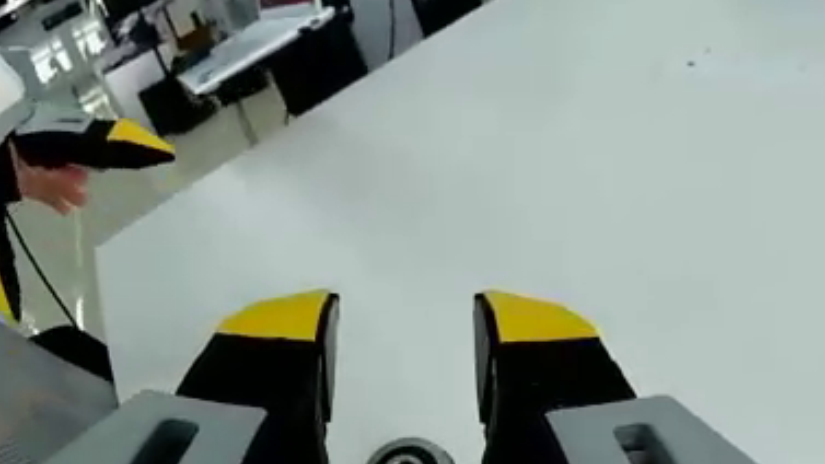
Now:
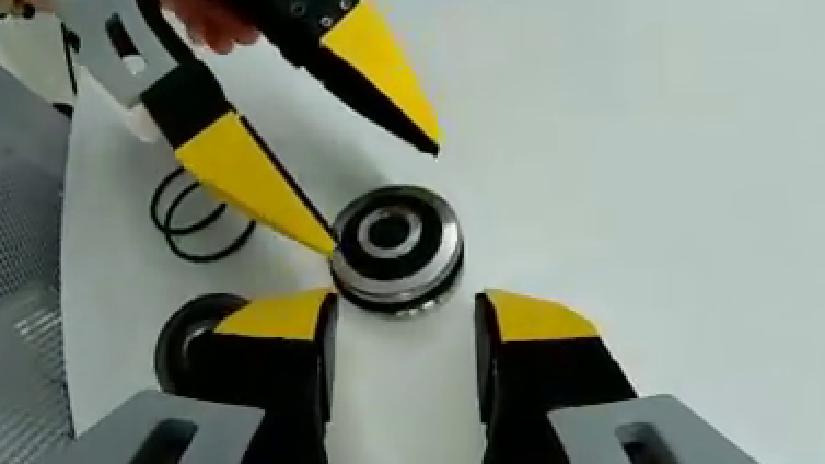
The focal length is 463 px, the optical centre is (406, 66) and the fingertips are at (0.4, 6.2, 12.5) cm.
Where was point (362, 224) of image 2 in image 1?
out of view
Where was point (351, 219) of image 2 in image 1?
out of view
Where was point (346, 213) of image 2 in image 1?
[373, 460]
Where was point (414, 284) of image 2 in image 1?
out of view
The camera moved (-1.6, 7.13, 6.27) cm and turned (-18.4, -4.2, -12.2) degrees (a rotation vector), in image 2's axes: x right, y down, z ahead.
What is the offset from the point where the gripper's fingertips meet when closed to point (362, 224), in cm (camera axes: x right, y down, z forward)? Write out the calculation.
Same point in image 1: out of view, so can't triangulate
Depth by eye ≈ 13.6 cm
Right of the camera ≈ -1.4 cm
Down from the camera ≈ 4.8 cm
Offset = (right, down, depth) - fingertips = (-1.4, 4.8, 13.6) - (0.4, 6.2, 12.5) = (-1.8, -1.4, 1.1) cm
Between the fingers? maybe
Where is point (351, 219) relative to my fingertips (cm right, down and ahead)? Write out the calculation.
Same point in image 1: out of view, so can't triangulate
Depth by eye ≈ 14.0 cm
Right of the camera ≈ -1.8 cm
Down from the camera ≈ 4.8 cm
Offset = (right, down, depth) - fingertips = (-1.8, 4.8, 14.0) - (0.4, 6.2, 12.5) = (-2.2, -1.4, 1.5) cm
Between the fingers? maybe
